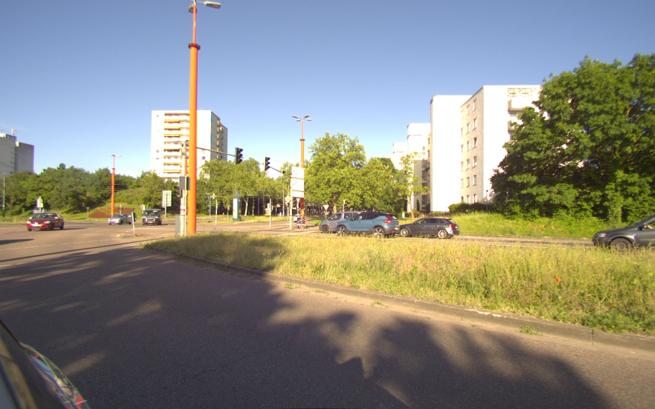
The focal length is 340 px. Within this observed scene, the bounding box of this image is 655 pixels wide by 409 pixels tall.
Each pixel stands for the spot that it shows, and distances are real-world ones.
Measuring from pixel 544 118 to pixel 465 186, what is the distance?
94.6 feet

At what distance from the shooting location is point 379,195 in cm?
5965

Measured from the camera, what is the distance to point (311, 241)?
11059 mm

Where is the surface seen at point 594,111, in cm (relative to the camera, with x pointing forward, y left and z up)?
(2325, -1856, 608)

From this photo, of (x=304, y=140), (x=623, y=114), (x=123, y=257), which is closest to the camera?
(x=123, y=257)

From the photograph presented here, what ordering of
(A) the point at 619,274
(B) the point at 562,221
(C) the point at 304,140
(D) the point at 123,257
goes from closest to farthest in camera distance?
(A) the point at 619,274 < (D) the point at 123,257 < (B) the point at 562,221 < (C) the point at 304,140

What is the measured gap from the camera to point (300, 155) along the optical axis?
39.1m

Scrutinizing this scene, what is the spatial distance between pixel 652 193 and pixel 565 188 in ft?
18.0

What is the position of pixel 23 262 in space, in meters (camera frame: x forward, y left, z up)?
(9.75, 8.57, -1.66)

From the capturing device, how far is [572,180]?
2804 cm

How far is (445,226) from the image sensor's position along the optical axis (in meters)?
22.2

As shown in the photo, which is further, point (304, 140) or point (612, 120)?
point (304, 140)

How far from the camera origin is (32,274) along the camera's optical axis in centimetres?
789

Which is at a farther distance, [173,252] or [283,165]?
[283,165]

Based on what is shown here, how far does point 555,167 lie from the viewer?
30.3 metres

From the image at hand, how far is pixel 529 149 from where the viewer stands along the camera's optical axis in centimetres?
2640

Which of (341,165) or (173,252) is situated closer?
(173,252)

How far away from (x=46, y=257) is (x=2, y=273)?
331 cm

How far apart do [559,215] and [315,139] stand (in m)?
42.5

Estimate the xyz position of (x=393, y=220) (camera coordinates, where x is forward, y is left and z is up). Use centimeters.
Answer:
(2083, -433, -101)

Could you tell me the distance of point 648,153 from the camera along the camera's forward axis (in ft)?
80.7

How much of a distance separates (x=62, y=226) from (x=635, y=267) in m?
37.1

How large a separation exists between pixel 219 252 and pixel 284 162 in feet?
228
